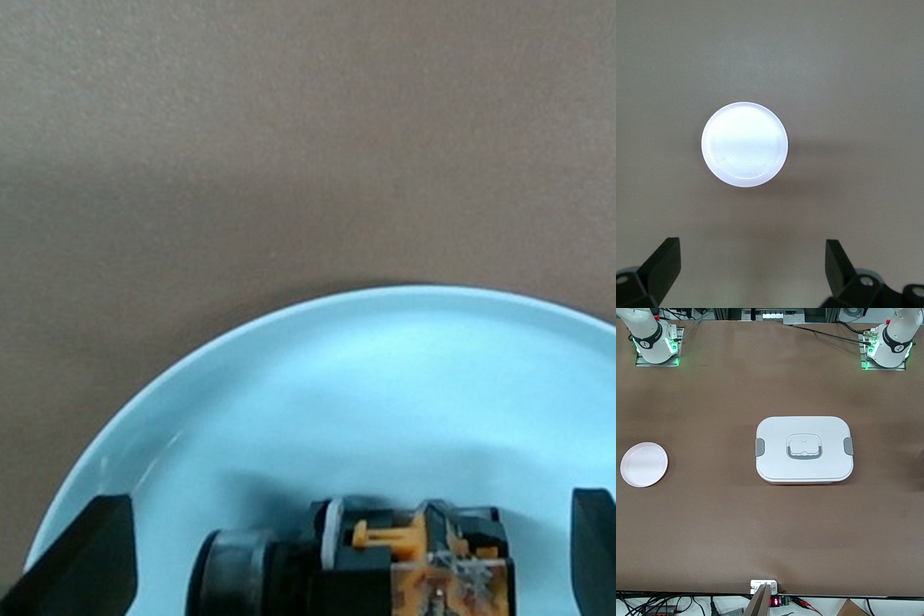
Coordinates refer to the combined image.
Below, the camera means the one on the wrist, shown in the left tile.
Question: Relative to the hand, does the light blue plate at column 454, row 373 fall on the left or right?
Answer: Right.

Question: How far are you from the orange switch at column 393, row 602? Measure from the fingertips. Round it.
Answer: 2 centimetres.

